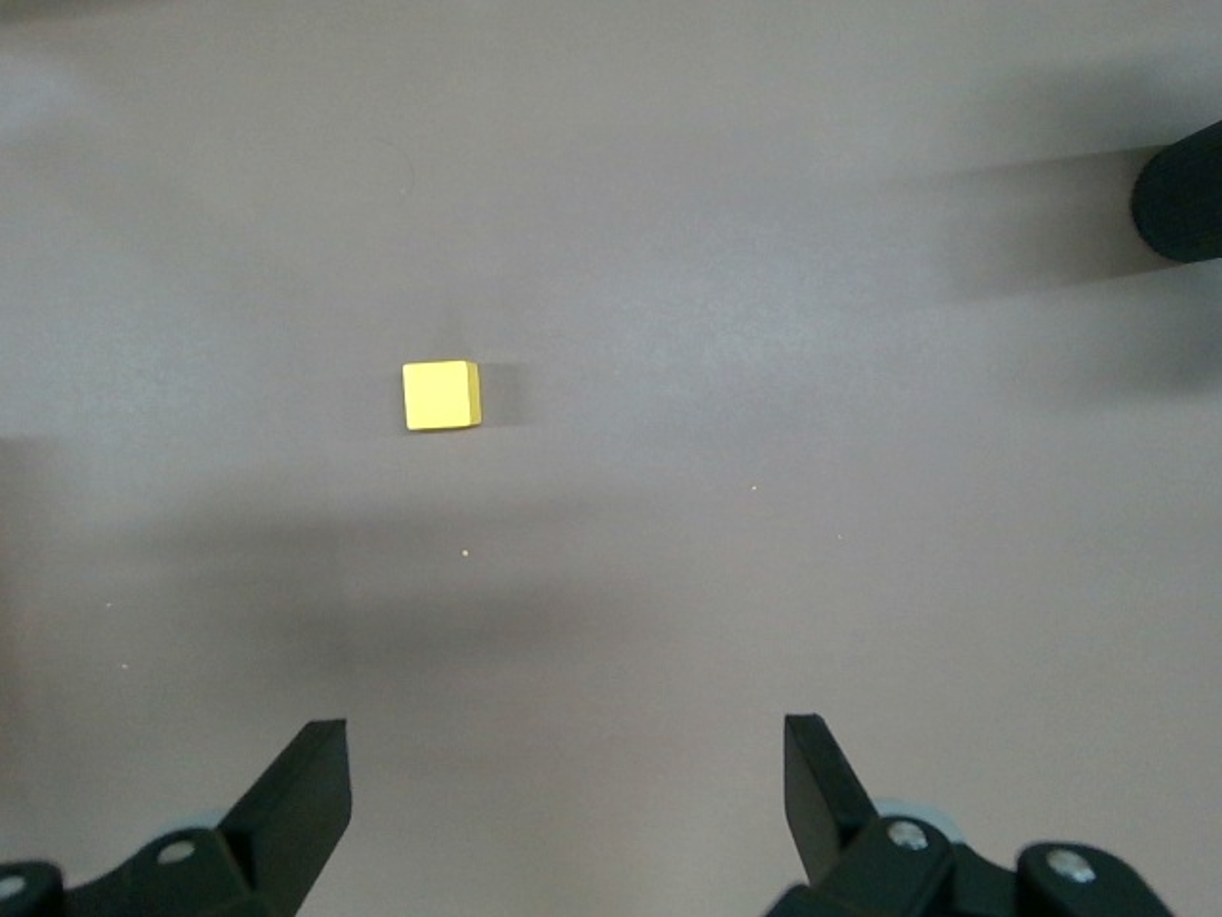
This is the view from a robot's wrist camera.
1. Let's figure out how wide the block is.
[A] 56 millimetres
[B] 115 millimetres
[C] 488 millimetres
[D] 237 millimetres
[A]
